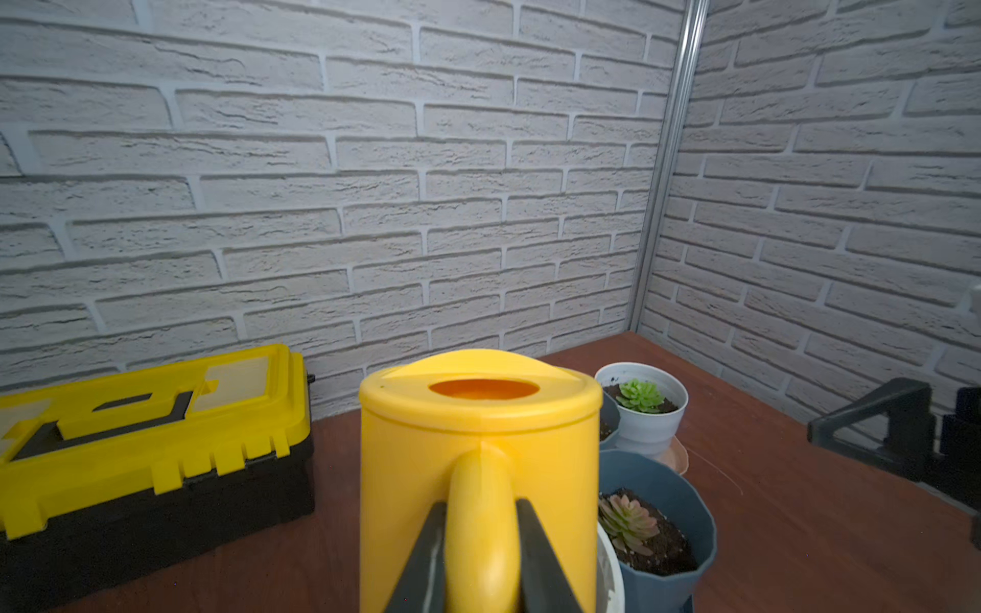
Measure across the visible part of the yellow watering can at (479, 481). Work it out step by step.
True span ≈ 6.5 cm
Edges: (361, 481), (597, 481)
Span in the image = 597 - 361 = 236 px
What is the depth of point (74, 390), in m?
0.39
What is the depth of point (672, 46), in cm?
73.2
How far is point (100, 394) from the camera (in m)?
0.39
